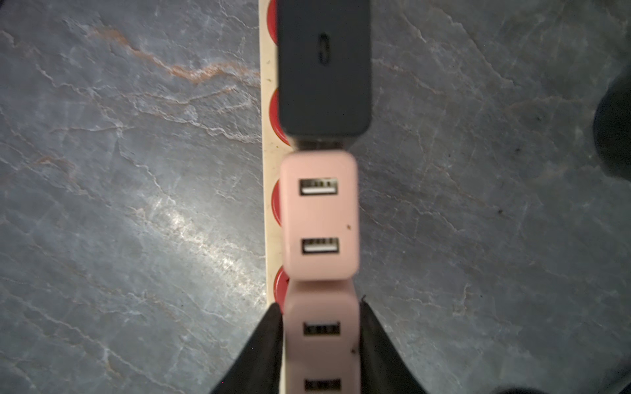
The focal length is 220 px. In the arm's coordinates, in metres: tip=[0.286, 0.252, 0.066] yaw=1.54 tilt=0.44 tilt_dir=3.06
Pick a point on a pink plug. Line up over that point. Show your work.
Pink plug: pixel (321, 345)
Where the gripper would land: (317, 318)
Offset right in the picture ~ 0.001 m
Offset up in the picture ~ 0.003 m
Picture right, in the arm's axes = (cos(yaw), sin(yaw)) = (cos(1.54), sin(1.54)) = (0.031, 1.000)
Picture up, in the arm's axes = (-sin(yaw), cos(yaw)) = (-1.000, 0.031)
Move = offset right * picture right + offset up * picture up = 0.001 * (0.031, 1.000) + 0.003 * (-1.000, 0.031) = (-0.003, 0.001) m
Goal = tip + move = (0.286, 0.252) + (-0.003, 0.001) = (0.283, 0.253) m
Length of the move = sqrt((-0.003)**2 + 0.001**2) = 0.003 m
Lined up already (within 0.02 m)? 0.003 < 0.02, so yes
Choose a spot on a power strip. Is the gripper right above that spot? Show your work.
Power strip: pixel (270, 161)
Where the gripper would land: (317, 318)
Offset right in the picture ~ -0.027 m
Offset up in the picture ~ 0.066 m
Picture right, in the arm's axes = (cos(yaw), sin(yaw)) = (cos(1.54), sin(1.54)) = (0.031, 1.000)
Picture up, in the arm's axes = (-sin(yaw), cos(yaw)) = (-1.000, 0.031)
Move = offset right * picture right + offset up * picture up = -0.027 * (0.031, 1.000) + 0.066 * (-1.000, 0.031) = (-0.067, -0.025) m
Goal = tip + move = (0.286, 0.252) + (-0.067, -0.025) = (0.219, 0.227) m
Length of the move = sqrt((-0.067)**2 + (-0.025)**2) = 0.072 m
Lined up (within 0.02 m)? 0.072 >= 0.02, so no
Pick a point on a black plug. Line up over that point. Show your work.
Black plug: pixel (324, 65)
Where the gripper would land: (317, 318)
Offset right in the picture ~ 0.000 m
Offset up in the picture ~ 0.088 m
Picture right, in the arm's axes = (cos(yaw), sin(yaw)) = (cos(1.54), sin(1.54)) = (0.031, 1.000)
Picture up, in the arm's axes = (-sin(yaw), cos(yaw)) = (-1.000, 0.031)
Move = offset right * picture right + offset up * picture up = 0.000 * (0.031, 1.000) + 0.088 * (-1.000, 0.031) = (-0.088, 0.003) m
Goal = tip + move = (0.286, 0.252) + (-0.088, 0.003) = (0.198, 0.255) m
Length of the move = sqrt((-0.088)**2 + 0.003**2) = 0.088 m
Lined up already (within 0.02 m)? 0.088 >= 0.02, so no
